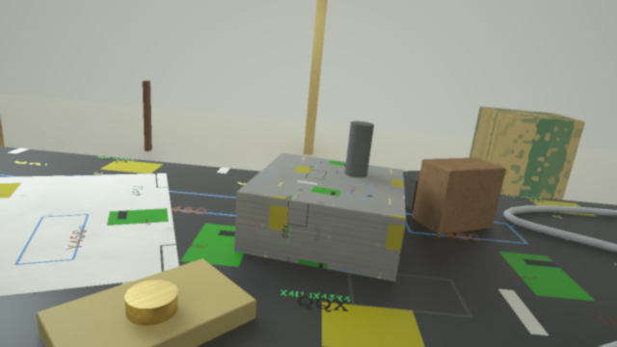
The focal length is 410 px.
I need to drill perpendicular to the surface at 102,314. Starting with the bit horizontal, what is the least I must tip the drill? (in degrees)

90 deg

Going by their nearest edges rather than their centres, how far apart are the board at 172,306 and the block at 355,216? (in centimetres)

4 cm

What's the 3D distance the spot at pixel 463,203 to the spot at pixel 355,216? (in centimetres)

13 cm

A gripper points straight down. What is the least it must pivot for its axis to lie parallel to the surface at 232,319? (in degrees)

0 deg

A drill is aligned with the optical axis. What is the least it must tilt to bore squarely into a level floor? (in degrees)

73 deg

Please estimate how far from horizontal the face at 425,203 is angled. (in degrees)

90 deg

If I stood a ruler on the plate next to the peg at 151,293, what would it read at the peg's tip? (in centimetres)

1 cm

